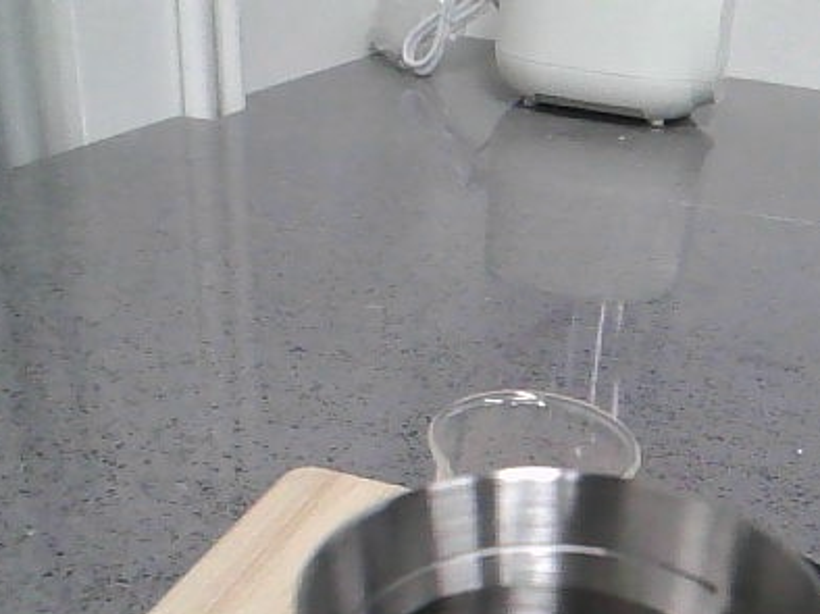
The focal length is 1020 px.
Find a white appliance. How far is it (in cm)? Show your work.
Pixel: (646, 61)
Edges: (498, 62), (725, 62)
Apparent span = 725 - 498 = 227 px
Actual span ≈ 20.7 cm
Depth = focal length · actual span / apparent span = 1020 · 20.7 / 227 = 93.0 cm
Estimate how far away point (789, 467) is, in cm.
40.6
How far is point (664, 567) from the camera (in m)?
0.110
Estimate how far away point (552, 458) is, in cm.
38.0
